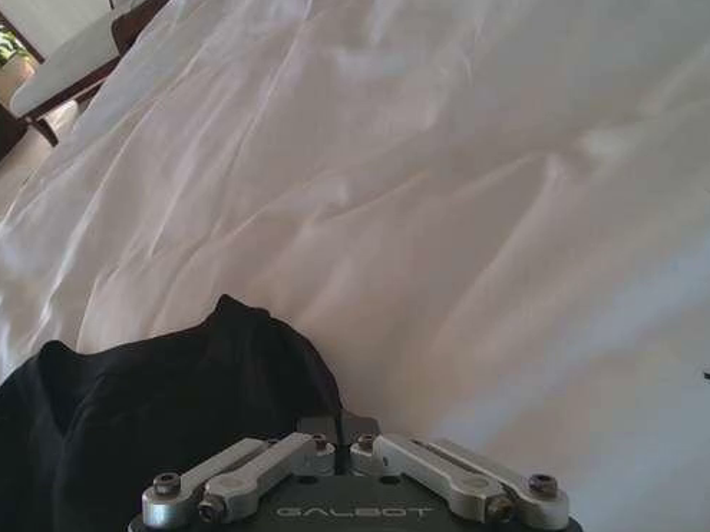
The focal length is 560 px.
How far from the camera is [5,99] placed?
4.28 m

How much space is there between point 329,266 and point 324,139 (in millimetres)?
129

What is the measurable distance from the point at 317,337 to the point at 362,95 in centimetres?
20.7

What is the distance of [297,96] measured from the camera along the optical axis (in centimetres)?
44.4

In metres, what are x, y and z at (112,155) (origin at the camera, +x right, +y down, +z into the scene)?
(-0.262, -0.119, 0.592)

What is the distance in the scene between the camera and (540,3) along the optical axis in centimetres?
36.1

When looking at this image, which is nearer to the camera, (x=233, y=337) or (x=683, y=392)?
(x=683, y=392)

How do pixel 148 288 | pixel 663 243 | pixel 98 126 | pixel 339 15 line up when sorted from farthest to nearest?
pixel 98 126 > pixel 339 15 > pixel 148 288 > pixel 663 243

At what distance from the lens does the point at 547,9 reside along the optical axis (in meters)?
0.35

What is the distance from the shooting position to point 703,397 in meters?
0.17

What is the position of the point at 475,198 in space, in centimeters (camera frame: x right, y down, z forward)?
(5.7, -3.2, 27.9)

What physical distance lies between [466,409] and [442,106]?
0.20 m

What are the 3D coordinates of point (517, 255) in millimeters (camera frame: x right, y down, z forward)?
(67, -4, 242)

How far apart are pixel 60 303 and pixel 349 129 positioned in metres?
0.26

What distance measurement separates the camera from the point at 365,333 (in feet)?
0.82

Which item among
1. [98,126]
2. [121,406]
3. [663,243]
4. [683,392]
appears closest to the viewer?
[683,392]

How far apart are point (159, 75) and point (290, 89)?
1.159ft

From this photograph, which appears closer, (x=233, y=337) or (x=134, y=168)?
(x=233, y=337)

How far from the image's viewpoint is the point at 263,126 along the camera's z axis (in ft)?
1.45

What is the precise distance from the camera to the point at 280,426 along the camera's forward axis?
226 mm

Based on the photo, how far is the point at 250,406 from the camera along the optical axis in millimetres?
241

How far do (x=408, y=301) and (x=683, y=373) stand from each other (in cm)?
10.7

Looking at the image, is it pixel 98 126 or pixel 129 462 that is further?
pixel 98 126
